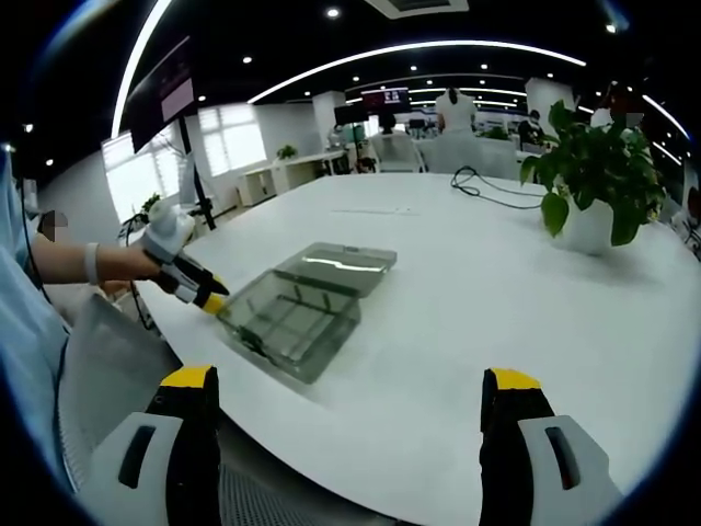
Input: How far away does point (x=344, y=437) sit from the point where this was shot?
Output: ~16.4 centimetres
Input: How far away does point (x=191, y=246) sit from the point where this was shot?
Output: ~70.6 centimetres
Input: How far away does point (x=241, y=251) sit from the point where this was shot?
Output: ~55.9 centimetres
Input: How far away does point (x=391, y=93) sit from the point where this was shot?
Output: ~217.2 centimetres
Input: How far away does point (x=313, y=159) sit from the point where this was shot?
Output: ~348.8 centimetres
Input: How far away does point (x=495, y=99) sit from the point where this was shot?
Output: ~383.3 centimetres
